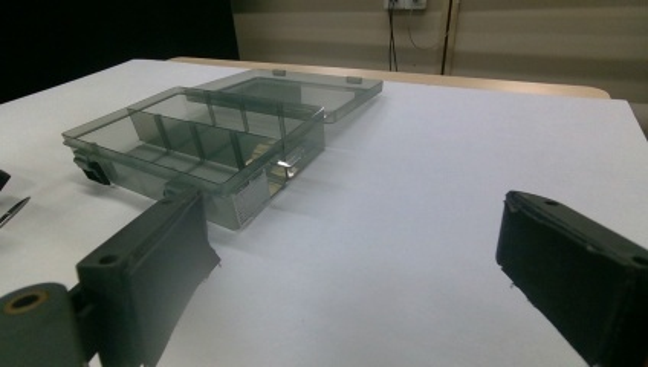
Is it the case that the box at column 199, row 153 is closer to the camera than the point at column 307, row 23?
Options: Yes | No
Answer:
Yes
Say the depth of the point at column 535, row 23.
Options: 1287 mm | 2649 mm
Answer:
1287 mm
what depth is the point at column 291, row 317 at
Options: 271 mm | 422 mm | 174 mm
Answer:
174 mm
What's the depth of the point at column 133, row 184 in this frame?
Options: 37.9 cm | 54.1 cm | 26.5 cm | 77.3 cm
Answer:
26.5 cm
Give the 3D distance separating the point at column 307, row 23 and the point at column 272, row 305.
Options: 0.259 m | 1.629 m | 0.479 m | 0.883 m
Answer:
1.629 m
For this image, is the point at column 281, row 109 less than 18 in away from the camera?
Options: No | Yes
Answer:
Yes
